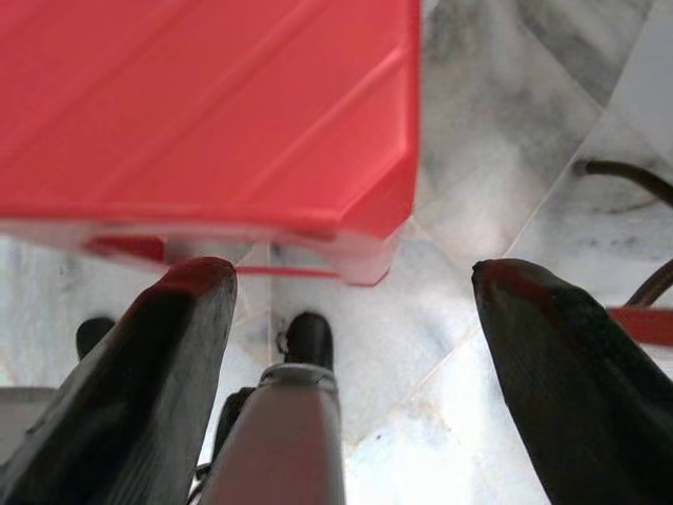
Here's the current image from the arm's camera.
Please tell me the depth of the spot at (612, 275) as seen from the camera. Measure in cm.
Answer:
63.9 cm.
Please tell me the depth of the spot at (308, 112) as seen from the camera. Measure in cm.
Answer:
20.4 cm.
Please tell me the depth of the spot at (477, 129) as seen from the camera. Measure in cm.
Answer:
64.6 cm.
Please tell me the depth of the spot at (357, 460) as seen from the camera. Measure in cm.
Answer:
62.8 cm.
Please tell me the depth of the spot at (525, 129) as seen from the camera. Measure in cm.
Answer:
64.5 cm.
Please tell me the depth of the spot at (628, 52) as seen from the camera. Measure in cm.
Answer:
65.3 cm.
